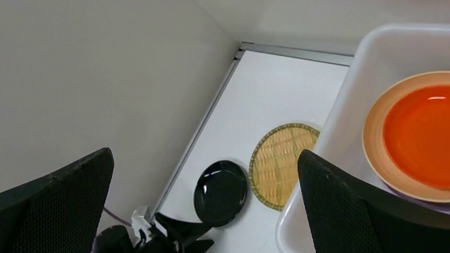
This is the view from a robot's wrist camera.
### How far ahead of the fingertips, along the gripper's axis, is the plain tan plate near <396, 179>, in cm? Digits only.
15.0

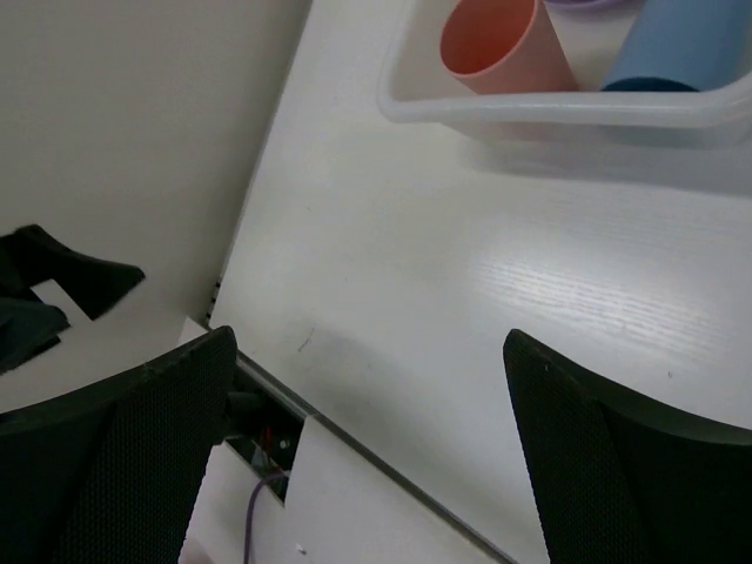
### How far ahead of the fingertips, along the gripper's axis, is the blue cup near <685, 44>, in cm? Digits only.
24.0

